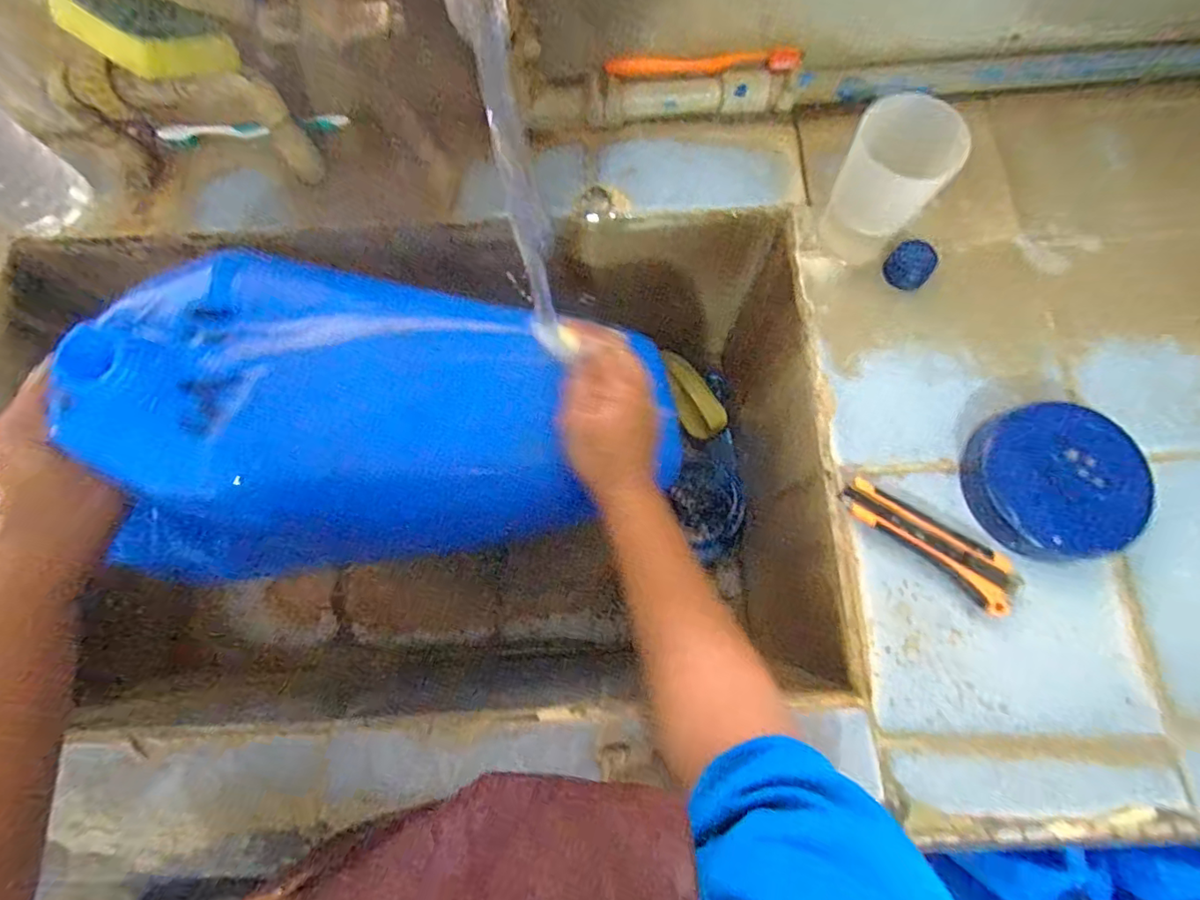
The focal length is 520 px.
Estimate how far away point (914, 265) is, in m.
0.432
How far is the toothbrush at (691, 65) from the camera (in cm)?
46.7
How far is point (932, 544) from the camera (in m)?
0.373
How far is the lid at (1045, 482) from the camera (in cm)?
38.5
